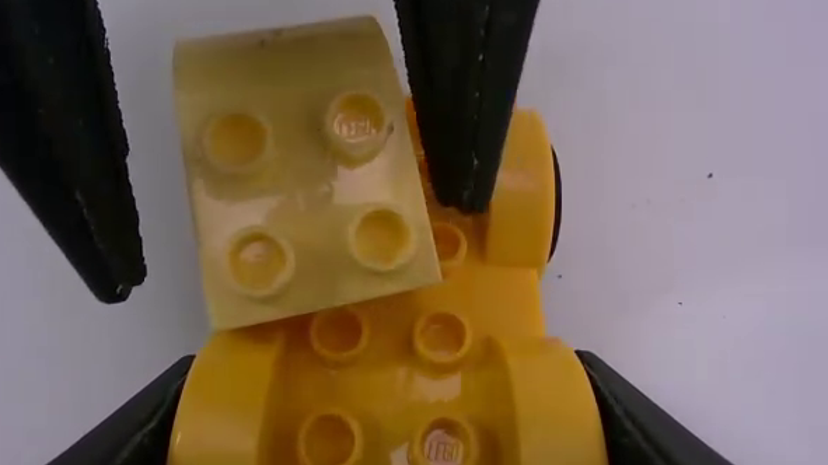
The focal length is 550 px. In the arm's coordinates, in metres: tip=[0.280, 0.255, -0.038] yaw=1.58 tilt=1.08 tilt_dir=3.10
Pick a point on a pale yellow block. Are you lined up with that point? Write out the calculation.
Pale yellow block: pixel (292, 210)
Going straight down, the gripper lands at: (388, 387)
Error right in the image ~ -0.015 m
Error up in the image ~ 0.014 m
Image right, in the arm's axes = (cos(yaw), sin(yaw)) = (cos(1.58), sin(1.58)) = (-0.009, 1.000)
Image up, in the arm's axes = (-sin(yaw), cos(yaw)) = (-1.000, -0.009)
Move = error right * image right + error up * image up = -0.015 * (-0.009, 1.000) + 0.014 * (-1.000, -0.009) = (-0.014, -0.015) m
New position = tip + move = (0.280, 0.255) + (-0.014, -0.015) = (0.266, 0.240) m
Length of the move = sqrt((-0.014)**2 + (-0.015)**2) = 0.021 m
Lined up (within 0.02 m)? 0.021 >= 0.02, so no
